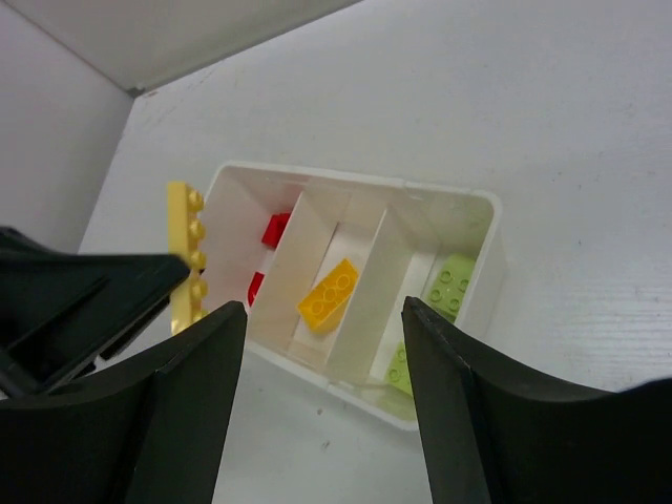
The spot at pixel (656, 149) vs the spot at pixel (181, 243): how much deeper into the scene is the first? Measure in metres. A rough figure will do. 0.08
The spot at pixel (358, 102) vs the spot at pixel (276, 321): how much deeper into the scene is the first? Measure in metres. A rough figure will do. 0.10
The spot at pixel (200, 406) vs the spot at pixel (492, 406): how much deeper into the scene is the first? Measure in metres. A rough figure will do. 0.04
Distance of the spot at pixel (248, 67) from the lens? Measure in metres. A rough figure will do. 0.61
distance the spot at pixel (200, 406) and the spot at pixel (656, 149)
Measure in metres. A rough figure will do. 0.33
